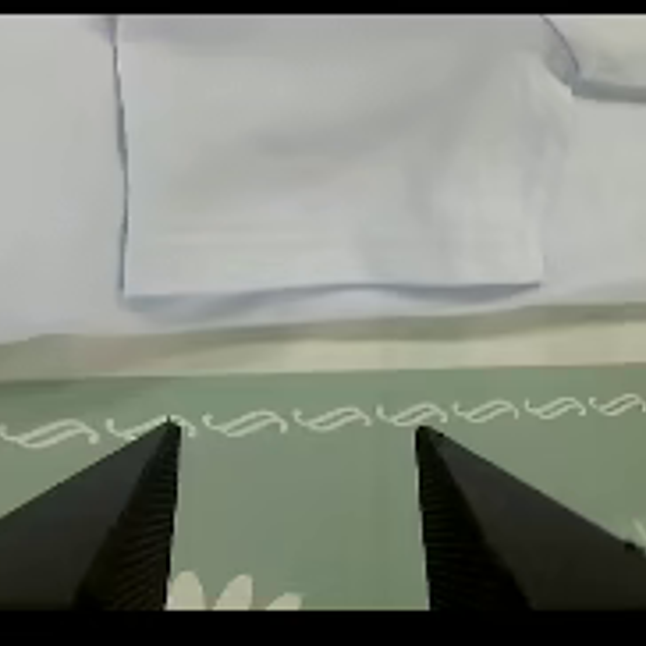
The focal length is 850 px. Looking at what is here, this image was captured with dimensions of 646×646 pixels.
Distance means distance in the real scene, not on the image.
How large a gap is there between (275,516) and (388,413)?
0.193 ft

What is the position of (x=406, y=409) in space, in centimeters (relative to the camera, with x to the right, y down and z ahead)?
(3.3, 3.4, 33.3)

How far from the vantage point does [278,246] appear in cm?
31.2

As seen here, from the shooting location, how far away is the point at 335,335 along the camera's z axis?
0.321 meters

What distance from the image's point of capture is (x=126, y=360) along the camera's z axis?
291mm

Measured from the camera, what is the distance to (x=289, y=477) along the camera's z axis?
314 mm

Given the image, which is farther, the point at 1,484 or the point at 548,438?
the point at 548,438

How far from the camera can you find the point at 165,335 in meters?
0.296

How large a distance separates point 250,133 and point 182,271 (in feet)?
0.184

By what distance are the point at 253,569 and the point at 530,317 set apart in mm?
152

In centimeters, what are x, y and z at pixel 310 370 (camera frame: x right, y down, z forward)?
(-0.5, 1.8, 31.8)

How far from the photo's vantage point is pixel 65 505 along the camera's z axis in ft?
0.294

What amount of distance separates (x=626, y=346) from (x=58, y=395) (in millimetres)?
240

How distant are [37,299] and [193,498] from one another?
87 mm

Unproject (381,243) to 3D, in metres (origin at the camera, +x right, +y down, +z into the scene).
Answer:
(0.022, -0.031, 0.329)

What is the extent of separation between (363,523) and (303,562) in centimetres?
2.8

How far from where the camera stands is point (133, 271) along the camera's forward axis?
292 mm

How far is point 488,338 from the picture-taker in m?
0.348

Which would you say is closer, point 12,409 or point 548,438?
point 12,409

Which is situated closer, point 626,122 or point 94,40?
point 94,40

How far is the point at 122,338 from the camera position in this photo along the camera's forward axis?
0.291m
